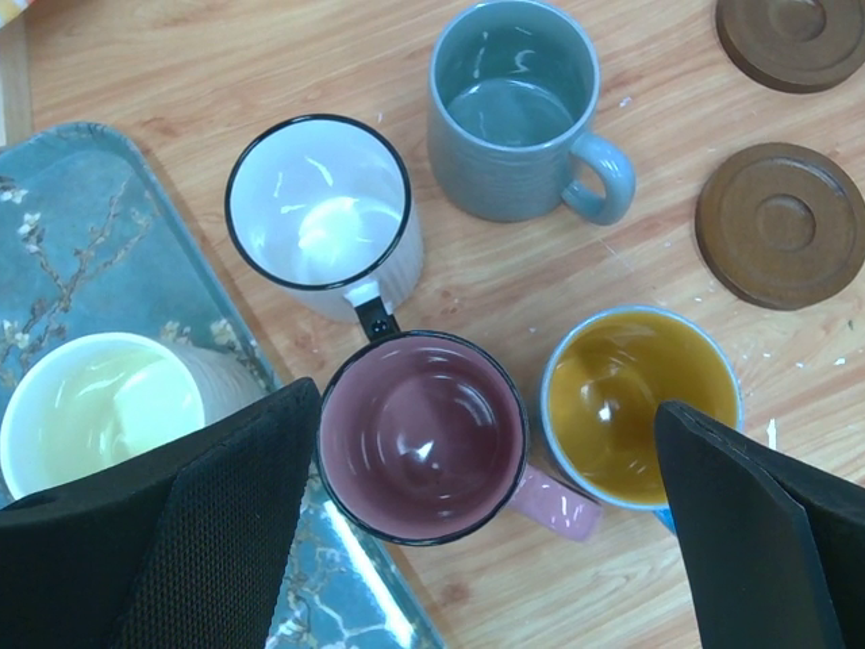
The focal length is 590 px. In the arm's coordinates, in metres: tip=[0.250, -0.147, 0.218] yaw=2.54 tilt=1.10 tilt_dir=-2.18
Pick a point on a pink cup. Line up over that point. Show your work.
Pink cup: at (423, 433)
Spot straight below the gripper: (485, 437)
Gap right in the picture ≈ -0.036 m
Gap up in the picture ≈ 0.002 m
Picture right, in the arm's axes = (cos(yaw), sin(yaw)) = (cos(2.54), sin(2.54)) = (-0.824, 0.566)
Picture up, in the arm's axes = (-sin(yaw), cos(yaw)) = (-0.566, -0.824)
Move = gap right × picture right + gap up × picture up = -0.036 × (-0.824, 0.566) + 0.002 × (-0.566, -0.824) = (0.029, -0.022) m
Target = tip + move = (0.250, -0.147) + (0.029, -0.022) = (0.279, -0.169) m
Distance to move = √(0.029² + (-0.022)²) = 0.036 m
Already lined up (within 0.02 m)? 0.036 ≥ 0.02, so no
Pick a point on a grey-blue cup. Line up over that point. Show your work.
Grey-blue cup: at (514, 68)
Spot straight below the gripper: (485, 437)
Gap right in the picture ≈ 0.014 m
Gap up in the picture ≈ 0.229 m
Picture right, in the arm's axes = (cos(yaw), sin(yaw)) = (cos(2.54), sin(2.54)) = (-0.824, 0.566)
Picture up, in the arm's axes = (-sin(yaw), cos(yaw)) = (-0.566, -0.824)
Move = gap right × picture right + gap up × picture up = 0.014 × (-0.824, 0.566) + 0.229 × (-0.566, -0.824) = (-0.141, -0.181) m
Target = tip + move = (0.250, -0.147) + (-0.141, -0.181) = (0.109, -0.328) m
Distance to move = √((-0.141)² + (-0.181)²) = 0.229 m
Already lined up (within 0.02 m)? 0.229 ≥ 0.02, so no
